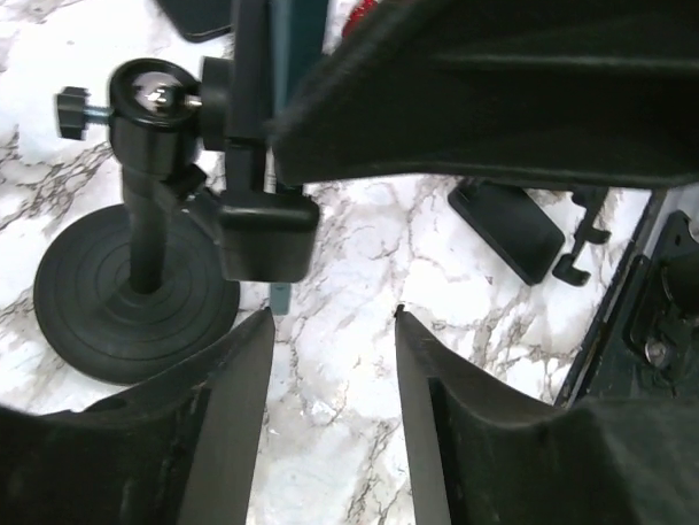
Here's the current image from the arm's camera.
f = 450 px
- dist the surface at (587, 83) to the surface at (472, 168): 2 cm
- lens-to-surface at (123, 294) distance: 26 cm
- farther from lens, the surface at (575, 365) or the surface at (472, 168): the surface at (575, 365)
- camera range to the surface at (587, 83): 7 cm
- the surface at (184, 441) distance from viewpoint: 7 cm
- which nearer the surface at (139, 22) vs the surface at (552, 444): the surface at (552, 444)
